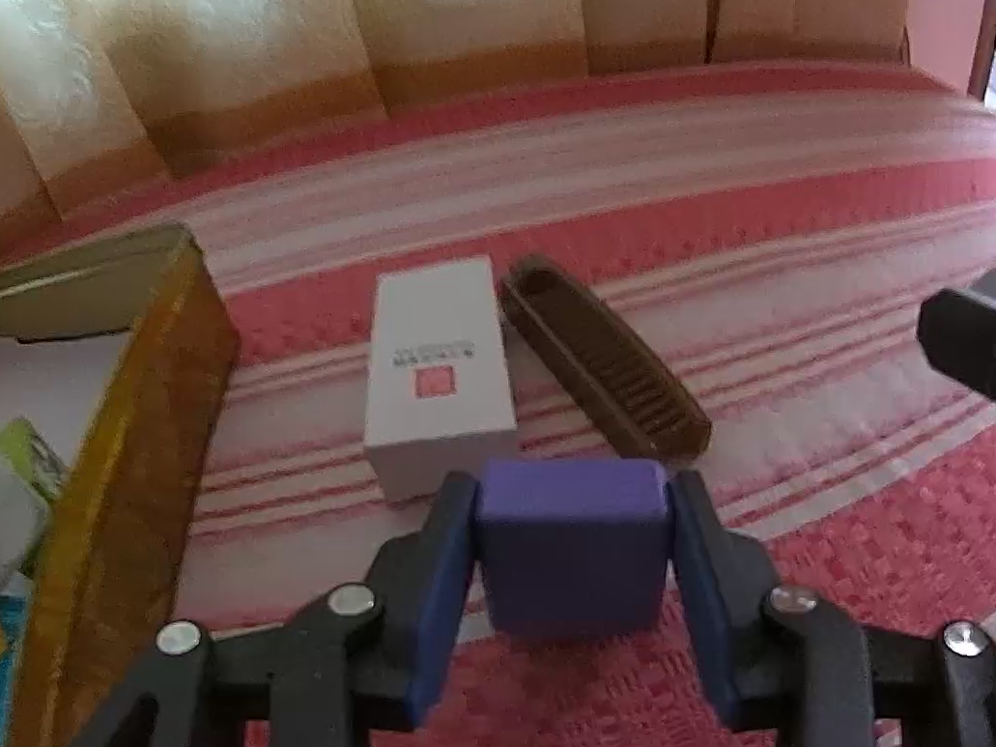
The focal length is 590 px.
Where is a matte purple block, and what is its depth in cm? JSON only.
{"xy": [575, 533], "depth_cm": 10.8}
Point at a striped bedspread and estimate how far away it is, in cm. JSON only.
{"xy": [768, 219], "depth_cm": 26.5}
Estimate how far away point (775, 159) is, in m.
0.313
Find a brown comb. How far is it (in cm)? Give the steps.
Position in the image: (607, 368)
Endpoints: (567, 392), (636, 334)
Apparent size = √((636 - 567)² + (392 - 334)²) = 90 px
True size ≈ 2.8 cm
Distance = focal length · true size / apparent size = 590 · 2.8 / 90 = 18.4 cm
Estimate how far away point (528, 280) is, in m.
0.213
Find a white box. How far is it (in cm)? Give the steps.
Position in the image: (441, 399)
Endpoints: (367, 390), (506, 367)
Apparent size = √((506 - 367)² + (390 - 367)²) = 141 px
True size ≈ 4.0 cm
Distance = focal length · true size / apparent size = 590 · 4.0 / 141 = 16.7 cm
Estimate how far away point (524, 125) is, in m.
0.349
